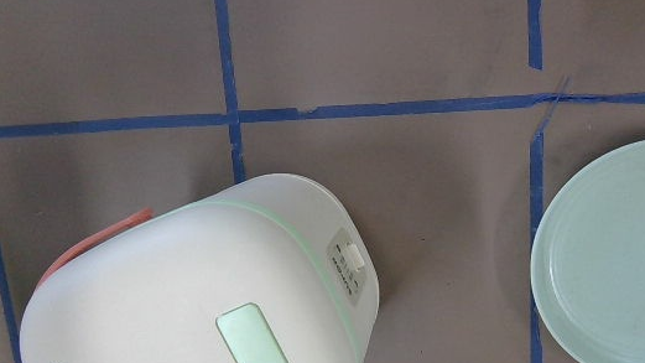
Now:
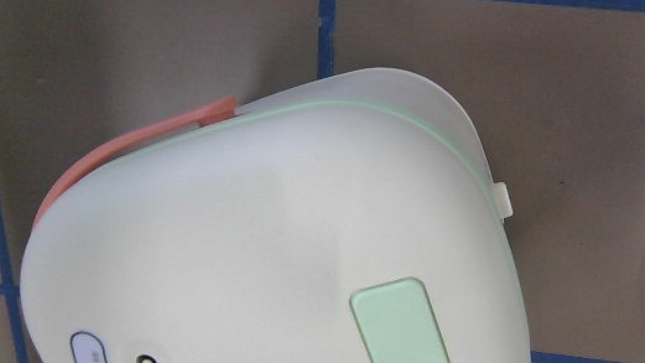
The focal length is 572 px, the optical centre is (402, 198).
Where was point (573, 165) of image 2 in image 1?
[429, 225]
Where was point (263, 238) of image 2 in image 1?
[160, 290]
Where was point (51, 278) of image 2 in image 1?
[37, 333]
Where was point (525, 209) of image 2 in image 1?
[401, 262]
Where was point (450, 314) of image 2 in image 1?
[279, 323]
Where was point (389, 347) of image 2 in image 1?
[245, 350]
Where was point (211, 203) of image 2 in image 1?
[128, 273]
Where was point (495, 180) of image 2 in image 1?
[375, 243]
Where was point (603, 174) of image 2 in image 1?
[452, 228]
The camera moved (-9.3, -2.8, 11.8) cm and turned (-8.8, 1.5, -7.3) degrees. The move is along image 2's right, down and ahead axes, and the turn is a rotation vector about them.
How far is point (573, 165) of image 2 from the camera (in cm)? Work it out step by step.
Same point in image 1: (429, 225)
Lens distortion: small
Without the rotation = (429, 225) rotated by (8.8, -1.5, 7.3) degrees = (416, 139)
Parallax in x = 416 - 573 = -157 px
Pixels from centre = 416 - 402 = 14 px
Depth = (focal length * move right - pixels from centre * move ahead) / parallax = (572 * (-9.3) - 14 * 11.8) / (-157) = (-5319.6 - 165.2) / (-157) = -5484.8 / (-157) = 34.9 cm
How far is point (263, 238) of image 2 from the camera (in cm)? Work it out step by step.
Same point in image 1: (160, 290)
Lens distortion: small
Without the rotation = (160, 290) rotated by (8.8, -1.5, 7.3) degrees = (140, 170)
Parallax in x = 140 - 263 = -123 px
Pixels from centre = 140 - 402 = -262 px
Depth = (focal length * move right - pixels from centre * move ahead) / parallax = (572 * (-9.3) - (-262) * 11.8) / (-123) = (-5319.6 - (-3091.6)) / (-123) = -2228 / (-123) = 18.1 cm
